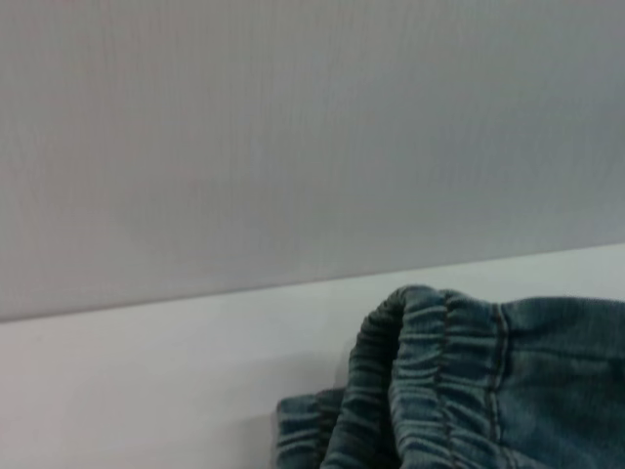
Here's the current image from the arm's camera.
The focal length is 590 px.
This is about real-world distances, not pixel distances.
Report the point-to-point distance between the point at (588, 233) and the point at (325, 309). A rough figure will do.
around 0.18 metres
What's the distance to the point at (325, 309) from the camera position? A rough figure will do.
around 0.32 metres
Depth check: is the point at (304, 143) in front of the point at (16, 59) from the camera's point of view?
no
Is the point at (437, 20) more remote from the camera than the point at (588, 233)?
no
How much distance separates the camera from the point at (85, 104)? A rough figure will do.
around 0.24 metres
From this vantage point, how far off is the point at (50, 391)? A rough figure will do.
around 0.27 metres
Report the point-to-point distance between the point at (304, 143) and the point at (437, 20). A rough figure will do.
around 0.08 metres
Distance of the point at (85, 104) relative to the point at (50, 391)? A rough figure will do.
around 0.13 metres
